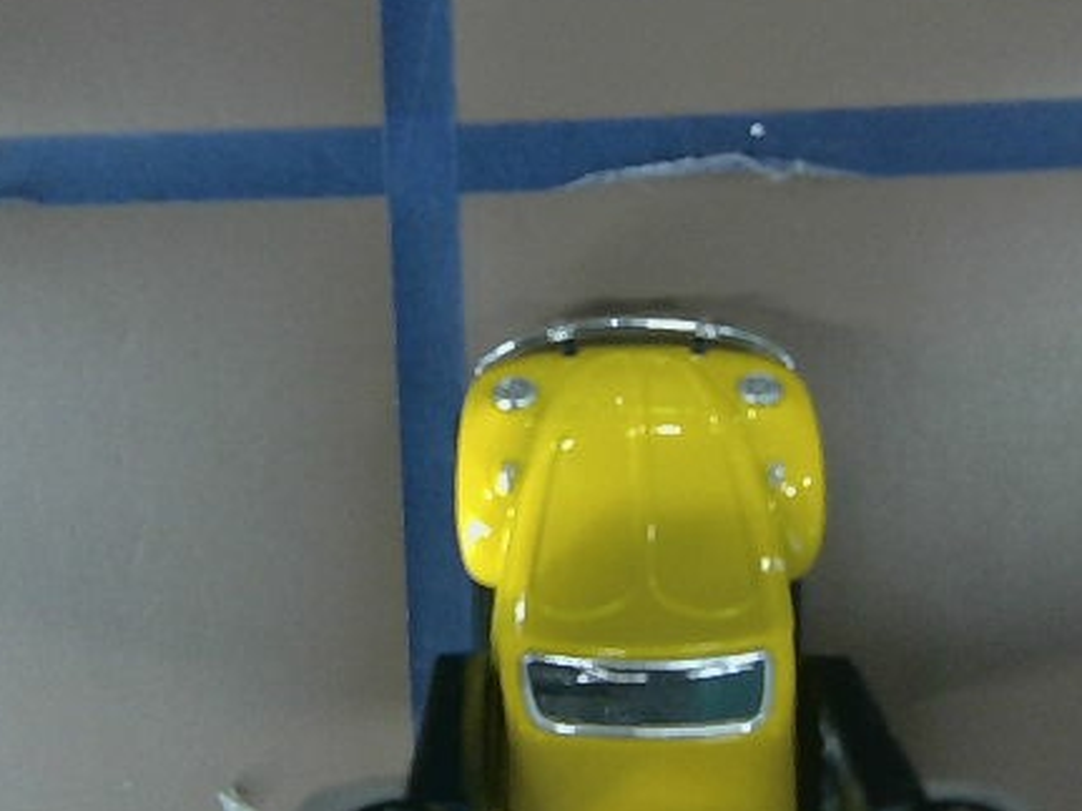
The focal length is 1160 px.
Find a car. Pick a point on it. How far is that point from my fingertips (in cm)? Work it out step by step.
Where the fingertips would meet: at (641, 726), depth ~ 16.0 cm
Car: at (641, 453), depth ~ 14.3 cm
Ahead = object depth - fingertip depth = 14.3 - 16.0 = -1.7 cm
Right of the fingertips ~ -0.1 cm
Down from the fingertips ~ -4.0 cm
Distance = sqrt(ahead**2 + right**2 + down**2) = sqrt((-1.7)**2 + (-0.1)**2 + (-4.0)**2) = 4.3 cm
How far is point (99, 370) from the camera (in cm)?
17.0
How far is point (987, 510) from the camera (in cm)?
17.0
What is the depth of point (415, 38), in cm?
16.4
